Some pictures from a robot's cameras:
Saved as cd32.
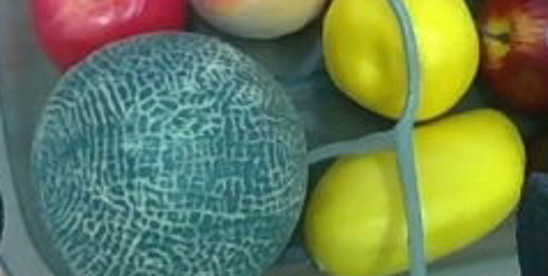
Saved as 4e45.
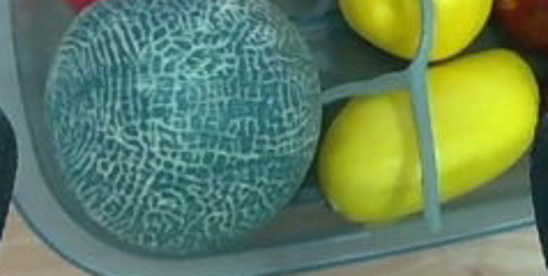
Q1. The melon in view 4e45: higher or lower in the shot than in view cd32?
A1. higher

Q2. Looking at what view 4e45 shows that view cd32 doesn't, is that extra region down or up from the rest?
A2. down

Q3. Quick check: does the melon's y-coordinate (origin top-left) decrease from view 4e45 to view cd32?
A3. no

